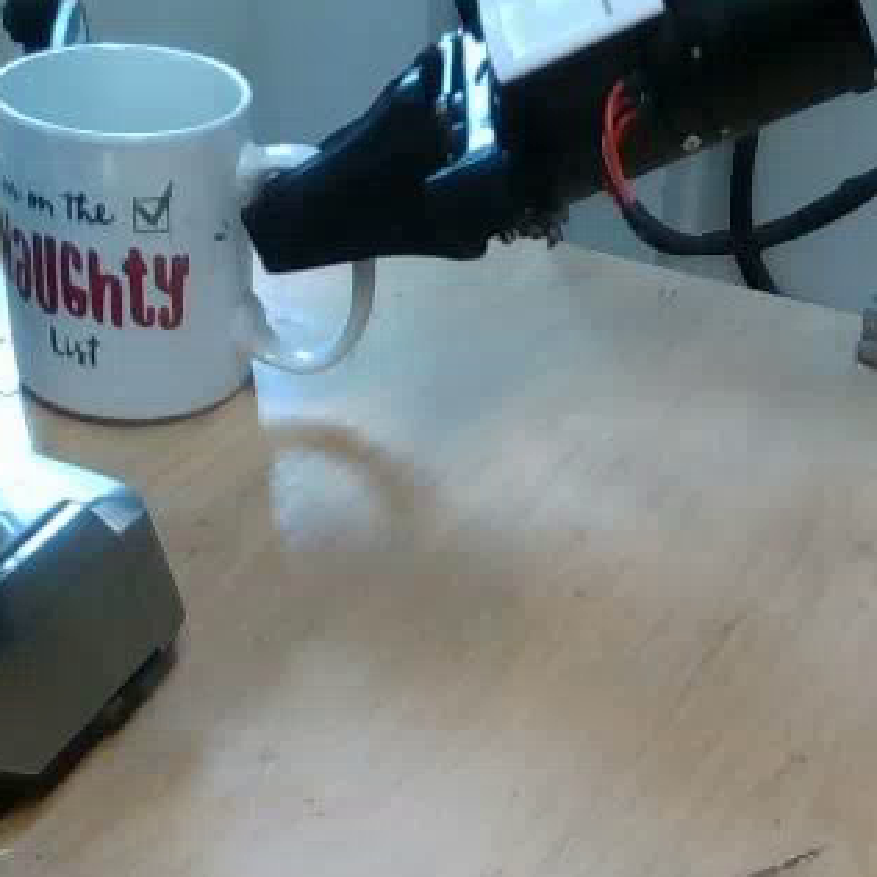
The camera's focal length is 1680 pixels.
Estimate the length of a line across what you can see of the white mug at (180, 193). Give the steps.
Actual size ≈ 12.1 cm
Edge pixels: (164, 47), (204, 406)
Size in pixels = √((204 - 164)² + (406 - 47)²) = 361 px
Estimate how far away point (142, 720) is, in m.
0.445
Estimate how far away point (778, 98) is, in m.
0.438
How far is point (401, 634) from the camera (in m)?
0.478
